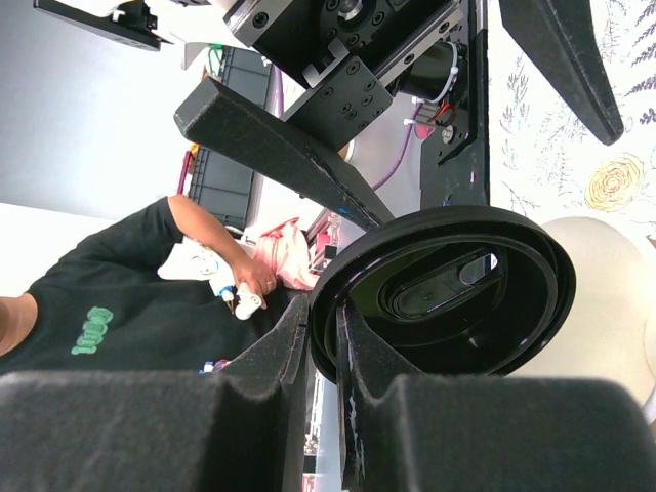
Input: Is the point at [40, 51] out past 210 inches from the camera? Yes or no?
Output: No
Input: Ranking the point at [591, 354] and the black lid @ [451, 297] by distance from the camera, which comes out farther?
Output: The point at [591, 354]
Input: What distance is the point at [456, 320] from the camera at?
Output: ~16.2 centimeters
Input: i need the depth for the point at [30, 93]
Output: ~238.3 centimeters
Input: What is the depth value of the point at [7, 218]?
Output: ~211.9 centimeters
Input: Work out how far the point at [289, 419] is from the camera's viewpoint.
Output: ~5.8 centimeters
